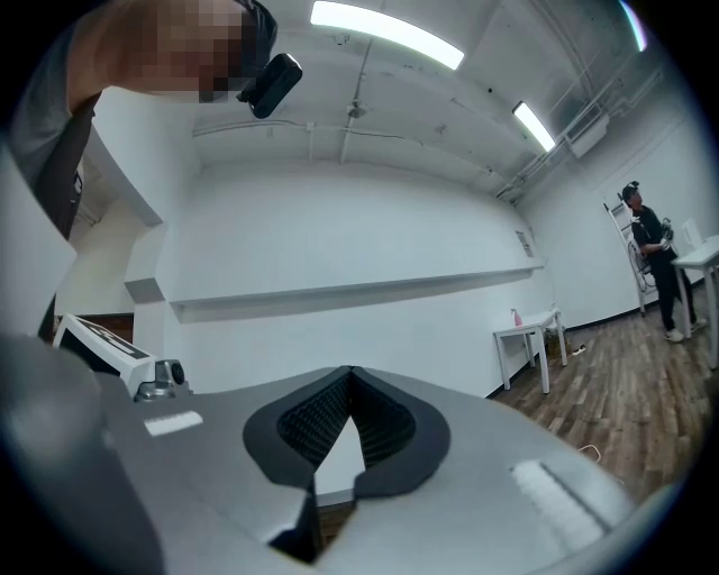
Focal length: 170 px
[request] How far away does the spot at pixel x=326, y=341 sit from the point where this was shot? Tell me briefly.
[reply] Measured from the camera, the spot at pixel x=326, y=341 is 4.2 ft away.
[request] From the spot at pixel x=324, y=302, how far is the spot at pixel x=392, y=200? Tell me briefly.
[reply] From the spot at pixel x=324, y=302 to the spot at pixel x=392, y=200 it is 4.4 ft.
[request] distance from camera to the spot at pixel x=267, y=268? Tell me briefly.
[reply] From the lens, the spot at pixel x=267, y=268 is about 3.9 ft away.
